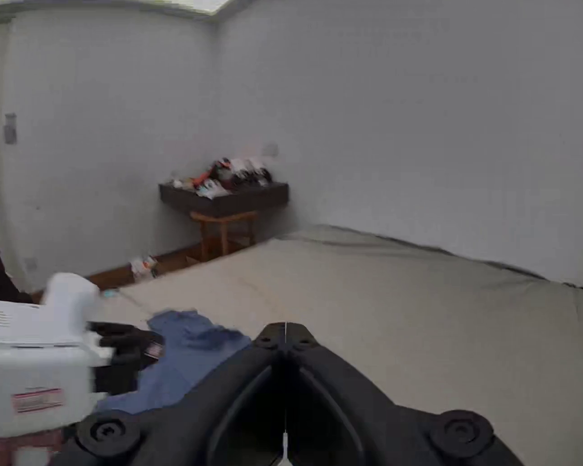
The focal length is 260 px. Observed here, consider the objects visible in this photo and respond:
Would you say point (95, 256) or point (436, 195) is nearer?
point (436, 195)

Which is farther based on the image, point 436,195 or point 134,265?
point 134,265

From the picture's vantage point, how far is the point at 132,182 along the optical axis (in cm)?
179.3

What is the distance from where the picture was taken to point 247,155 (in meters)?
2.00

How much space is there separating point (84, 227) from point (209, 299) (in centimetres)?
157.1

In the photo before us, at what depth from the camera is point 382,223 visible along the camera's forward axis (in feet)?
4.58

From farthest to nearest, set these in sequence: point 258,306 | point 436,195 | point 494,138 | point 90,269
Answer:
point 90,269
point 436,195
point 494,138
point 258,306

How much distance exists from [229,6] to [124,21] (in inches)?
36.34

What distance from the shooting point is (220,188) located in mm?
1500

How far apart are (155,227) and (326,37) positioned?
1959 millimetres

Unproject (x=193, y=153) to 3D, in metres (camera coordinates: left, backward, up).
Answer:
(0.860, -2.083, 0.700)

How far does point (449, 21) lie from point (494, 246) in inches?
44.71

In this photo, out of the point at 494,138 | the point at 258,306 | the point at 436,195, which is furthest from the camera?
the point at 436,195

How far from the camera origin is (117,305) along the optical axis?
0.72 m

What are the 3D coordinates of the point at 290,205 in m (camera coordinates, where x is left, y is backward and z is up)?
(0.006, -1.832, 0.194)

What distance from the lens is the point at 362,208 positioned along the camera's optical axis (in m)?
1.46

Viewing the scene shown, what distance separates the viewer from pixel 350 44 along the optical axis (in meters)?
1.20

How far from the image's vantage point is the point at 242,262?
1.11m

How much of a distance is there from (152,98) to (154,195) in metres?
0.82

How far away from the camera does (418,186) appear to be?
47.35 inches

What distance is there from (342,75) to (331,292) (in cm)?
121.4

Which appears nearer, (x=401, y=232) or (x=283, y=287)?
(x=283, y=287)

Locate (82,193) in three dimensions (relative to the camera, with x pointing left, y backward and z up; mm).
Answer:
(1602, -1527, 287)
